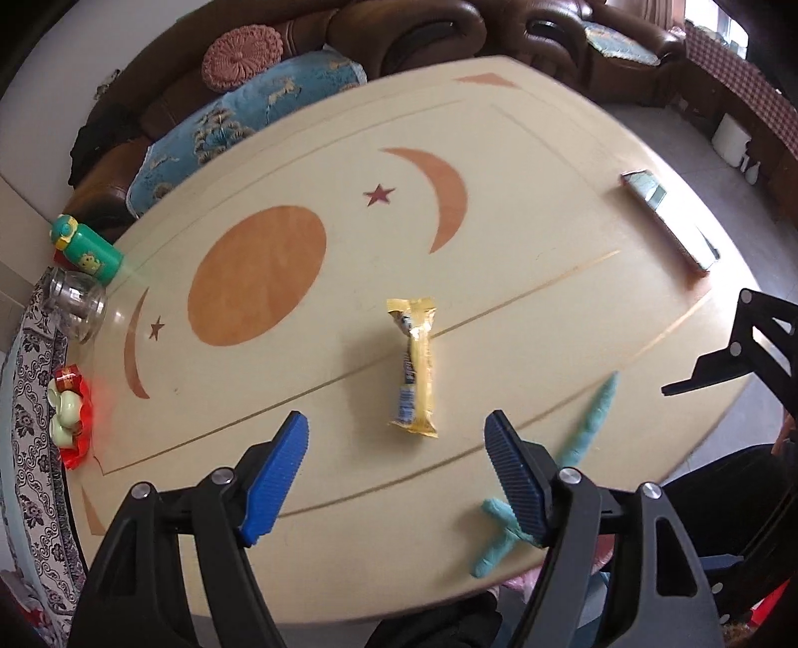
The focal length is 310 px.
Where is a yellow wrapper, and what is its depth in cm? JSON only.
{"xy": [414, 364], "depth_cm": 22.5}
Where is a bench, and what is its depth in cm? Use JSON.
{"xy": [549, 165], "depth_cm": 31.1}
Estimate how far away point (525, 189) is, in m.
0.302
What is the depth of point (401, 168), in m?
0.348
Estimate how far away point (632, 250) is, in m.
0.251
